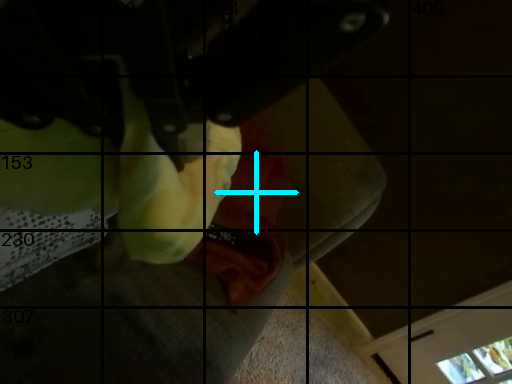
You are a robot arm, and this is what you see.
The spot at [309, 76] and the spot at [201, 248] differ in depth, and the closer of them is the spot at [309, 76].
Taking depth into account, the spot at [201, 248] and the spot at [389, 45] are 112.1cm apart.
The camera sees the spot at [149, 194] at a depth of 14.6cm.
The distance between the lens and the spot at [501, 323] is 166.2cm.
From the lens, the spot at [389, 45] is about 146.8cm away.
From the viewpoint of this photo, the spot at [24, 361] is 47.0cm away.
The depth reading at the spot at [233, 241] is 83.2cm.
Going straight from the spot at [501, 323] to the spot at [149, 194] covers 190.2cm.
